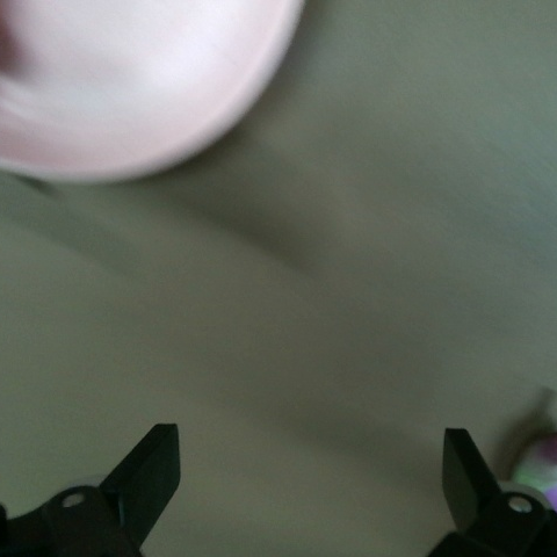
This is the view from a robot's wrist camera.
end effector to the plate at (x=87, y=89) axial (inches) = 1.4
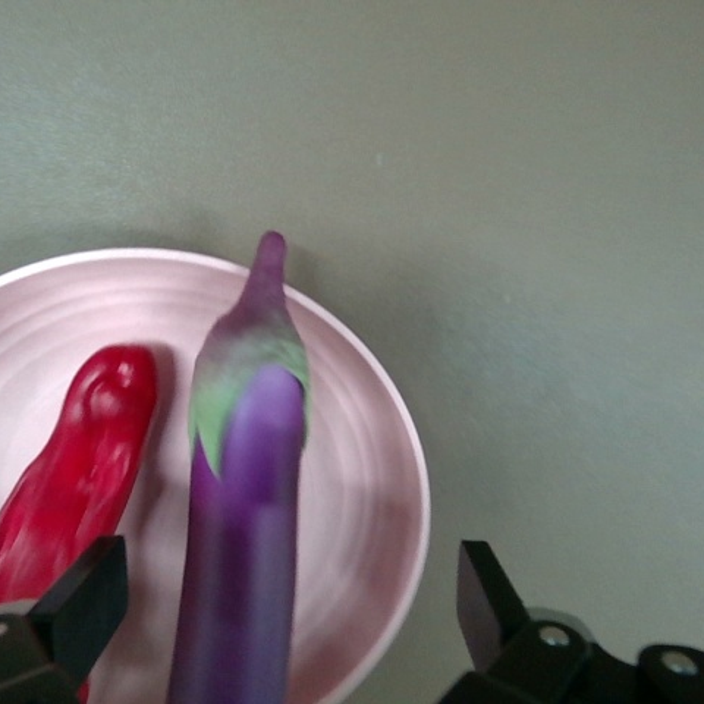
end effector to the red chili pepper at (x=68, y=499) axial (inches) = 0.6
